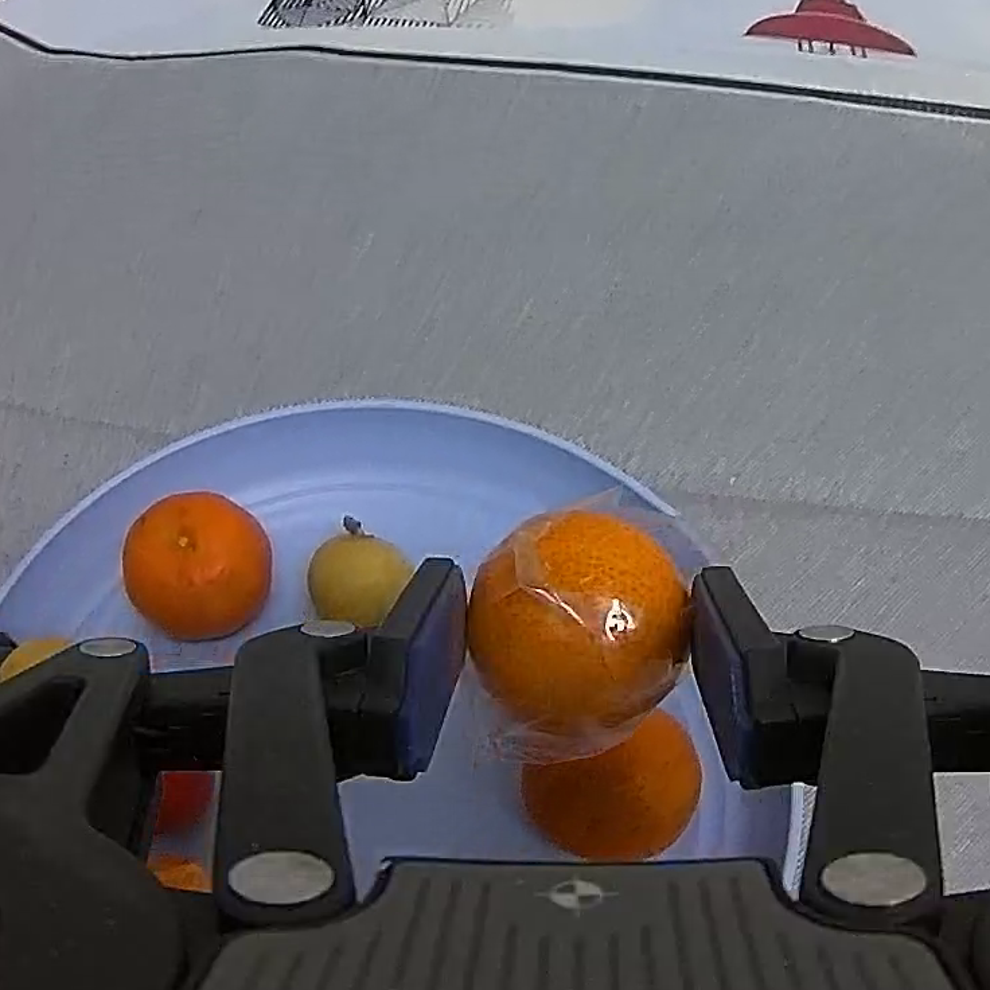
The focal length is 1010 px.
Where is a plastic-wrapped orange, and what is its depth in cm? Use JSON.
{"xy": [577, 604], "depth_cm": 13.3}
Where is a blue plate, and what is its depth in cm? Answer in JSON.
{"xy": [428, 478], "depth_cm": 26.7}
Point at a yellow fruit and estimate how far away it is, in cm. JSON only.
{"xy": [354, 575], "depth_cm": 23.7}
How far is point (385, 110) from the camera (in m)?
0.399
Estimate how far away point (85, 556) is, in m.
0.237
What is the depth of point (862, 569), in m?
0.265
